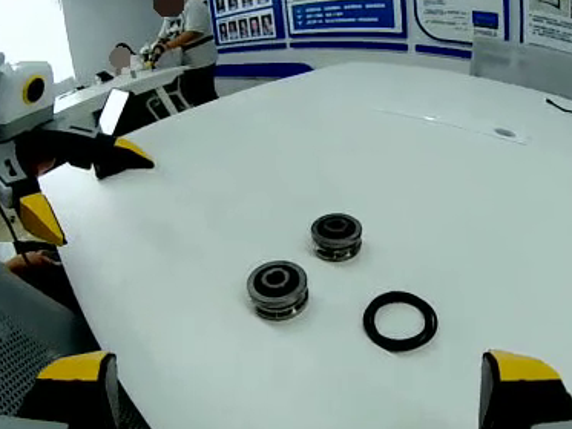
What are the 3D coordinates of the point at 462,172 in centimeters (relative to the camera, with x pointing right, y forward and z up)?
(21.4, 35.3, 5.1)

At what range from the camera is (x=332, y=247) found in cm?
24.9

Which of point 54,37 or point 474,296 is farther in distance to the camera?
point 54,37

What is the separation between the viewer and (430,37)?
1.877m

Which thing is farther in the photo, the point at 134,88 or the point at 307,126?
the point at 134,88

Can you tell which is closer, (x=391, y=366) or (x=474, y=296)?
(x=391, y=366)

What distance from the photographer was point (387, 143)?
1.471ft

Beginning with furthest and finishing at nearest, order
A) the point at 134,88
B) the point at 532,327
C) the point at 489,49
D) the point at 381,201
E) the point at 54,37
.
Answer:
the point at 54,37 → the point at 134,88 → the point at 489,49 → the point at 381,201 → the point at 532,327

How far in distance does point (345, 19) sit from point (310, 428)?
2.721 meters

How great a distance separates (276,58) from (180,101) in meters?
1.237

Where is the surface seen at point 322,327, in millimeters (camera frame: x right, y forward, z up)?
(24, 203, -74)

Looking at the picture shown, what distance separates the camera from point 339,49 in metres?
2.449

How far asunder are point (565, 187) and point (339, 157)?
1.012ft

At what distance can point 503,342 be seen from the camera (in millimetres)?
164

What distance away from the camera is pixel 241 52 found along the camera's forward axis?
3.238 m

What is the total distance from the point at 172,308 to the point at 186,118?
56.5 cm

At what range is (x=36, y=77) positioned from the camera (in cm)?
20.5

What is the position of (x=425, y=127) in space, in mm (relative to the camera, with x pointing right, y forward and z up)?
(230, 489, 143)

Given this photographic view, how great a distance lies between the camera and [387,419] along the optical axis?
14.3cm

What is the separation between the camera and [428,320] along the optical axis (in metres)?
0.188

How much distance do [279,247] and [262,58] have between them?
3.257 metres

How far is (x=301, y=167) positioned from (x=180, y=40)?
7.294ft

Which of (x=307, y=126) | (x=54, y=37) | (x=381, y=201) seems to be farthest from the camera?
(x=54, y=37)
